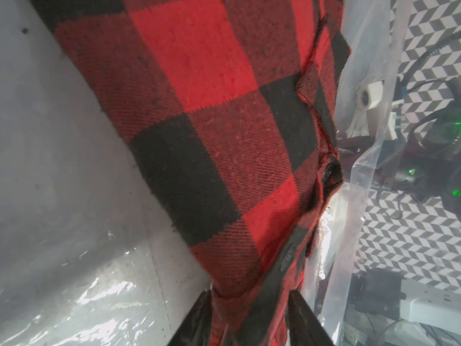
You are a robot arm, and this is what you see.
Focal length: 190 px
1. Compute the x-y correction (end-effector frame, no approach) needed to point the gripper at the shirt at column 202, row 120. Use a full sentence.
In the wrist camera view, aligning the jaws with the shirt at column 202, row 120 takes a move of 1 cm left and 7 cm up.
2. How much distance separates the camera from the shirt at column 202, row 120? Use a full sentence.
The shirt at column 202, row 120 lies at roughly 7 cm from the camera.
